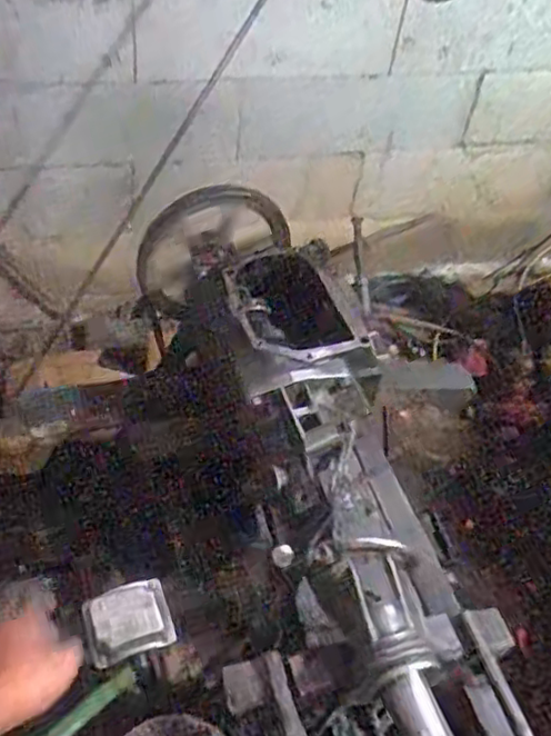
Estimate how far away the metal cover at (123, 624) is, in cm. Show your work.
Edges: (85, 642), (171, 612)
Real span ~ 9.7 cm
Span in the image = sqrt((171 - 85)**2 + (642 - 612)**2) = 91 px
Focal length ~ 690 px
Depth = focal length * real span / span in the image = 690 * 9.7 / 91 = 73.5 cm
